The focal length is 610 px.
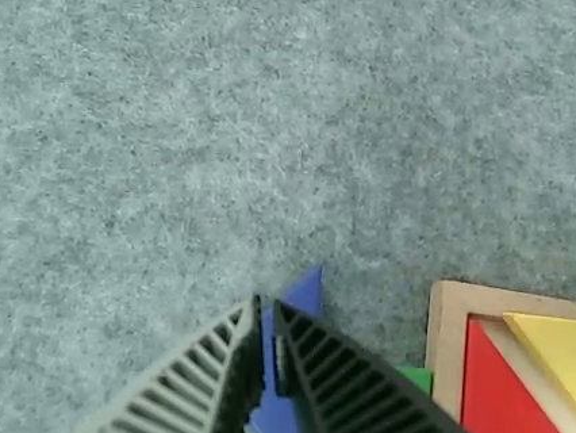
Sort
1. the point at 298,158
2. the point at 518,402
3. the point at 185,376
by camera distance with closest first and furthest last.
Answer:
the point at 185,376 → the point at 518,402 → the point at 298,158

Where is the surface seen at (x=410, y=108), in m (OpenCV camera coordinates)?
(0.046, -0.040, 0.227)

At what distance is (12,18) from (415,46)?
0.14m

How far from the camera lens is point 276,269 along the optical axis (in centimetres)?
20.3

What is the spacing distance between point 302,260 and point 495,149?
8.7 cm

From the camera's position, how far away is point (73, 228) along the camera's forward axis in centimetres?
19.8

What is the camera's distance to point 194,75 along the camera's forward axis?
218mm

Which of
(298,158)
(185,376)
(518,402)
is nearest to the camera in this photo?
(185,376)

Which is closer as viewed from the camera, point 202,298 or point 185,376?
point 185,376

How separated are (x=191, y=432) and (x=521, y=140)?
185mm

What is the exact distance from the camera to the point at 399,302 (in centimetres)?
20.6

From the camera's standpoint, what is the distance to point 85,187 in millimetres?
202

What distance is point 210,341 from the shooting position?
11.2 cm

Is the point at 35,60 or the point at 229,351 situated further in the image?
the point at 35,60

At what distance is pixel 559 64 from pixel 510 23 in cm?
2.6

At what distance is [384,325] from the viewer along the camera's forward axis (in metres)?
0.20

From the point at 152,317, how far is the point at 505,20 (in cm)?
17.7

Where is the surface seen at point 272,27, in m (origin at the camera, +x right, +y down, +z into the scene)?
(-0.005, -0.069, 0.227)

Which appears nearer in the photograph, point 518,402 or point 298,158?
point 518,402

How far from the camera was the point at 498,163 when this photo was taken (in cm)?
22.6

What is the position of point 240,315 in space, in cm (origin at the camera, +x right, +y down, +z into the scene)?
(-0.9, 1.9, 12.0)

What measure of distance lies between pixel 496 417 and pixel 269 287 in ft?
0.28

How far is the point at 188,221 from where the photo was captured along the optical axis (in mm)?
204
